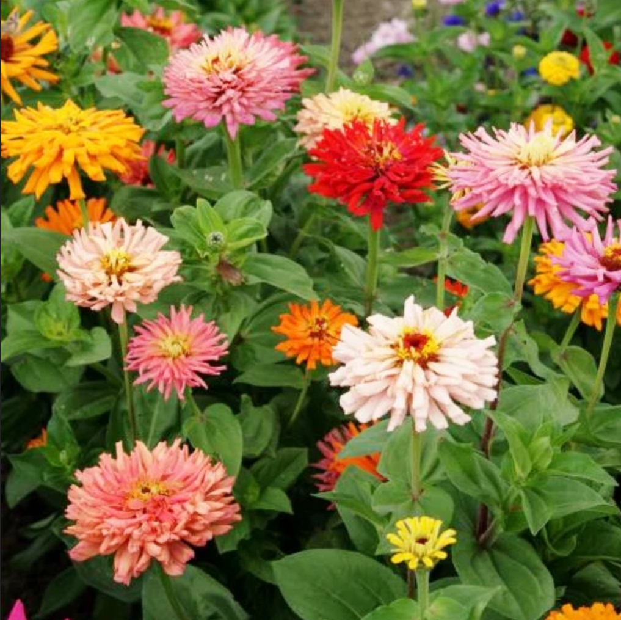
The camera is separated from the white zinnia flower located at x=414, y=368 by 1029 millimeters.
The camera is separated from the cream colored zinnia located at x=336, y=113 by 1415 millimeters.
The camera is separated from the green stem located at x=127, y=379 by 1285 millimeters.
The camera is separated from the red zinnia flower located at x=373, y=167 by 1271 millimeters.
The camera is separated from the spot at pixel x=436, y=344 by 1048 millimeters.
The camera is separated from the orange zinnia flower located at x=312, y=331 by 1297 millimeters.
